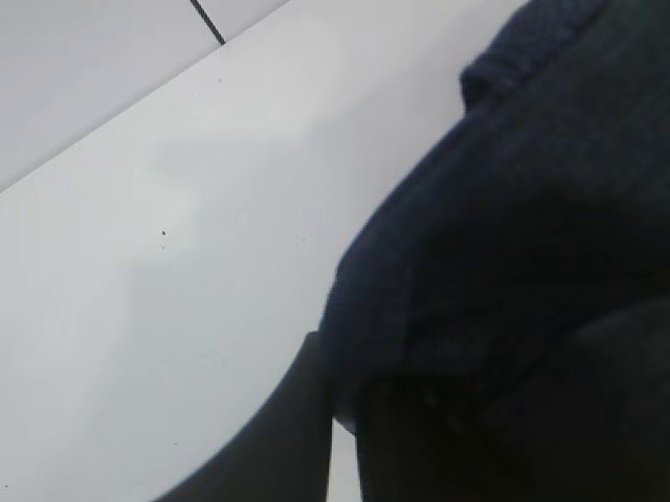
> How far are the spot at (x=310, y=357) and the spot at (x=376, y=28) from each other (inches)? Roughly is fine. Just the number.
11
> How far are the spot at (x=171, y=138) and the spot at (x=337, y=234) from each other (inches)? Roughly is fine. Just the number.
6
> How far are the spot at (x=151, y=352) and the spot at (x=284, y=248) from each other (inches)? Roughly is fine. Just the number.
3
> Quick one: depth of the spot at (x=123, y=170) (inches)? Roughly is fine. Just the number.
13
